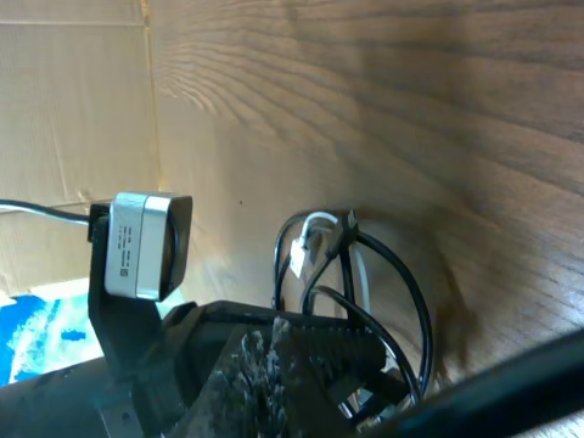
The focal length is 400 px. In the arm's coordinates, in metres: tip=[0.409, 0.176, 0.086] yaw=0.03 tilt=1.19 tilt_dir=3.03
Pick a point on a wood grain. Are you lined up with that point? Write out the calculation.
Wood grain: at (434, 113)
Where the gripper would land if lowered straight down: (526, 292)
Error right in the image ~ -0.047 m
Error up in the image ~ 0.054 m
Image right, in the arm's axes = (cos(yaw), sin(yaw)) = (cos(0.03), sin(0.03)) = (1.000, 0.030)
Image up, in the arm's axes = (-sin(yaw), cos(yaw)) = (-0.030, 1.000)
Move = error right * image right + error up * image up = -0.047 * (1.000, 0.030) + 0.054 * (-0.030, 1.000) = (-0.049, 0.053) m
New position = tip + move = (0.409, 0.176) + (-0.049, 0.053) = (0.360, 0.229) m
Length of the move = sqrt((-0.049)**2 + 0.053**2) = 0.072 m
Lined up (within 0.02 m)? 0.072 >= 0.02, so no
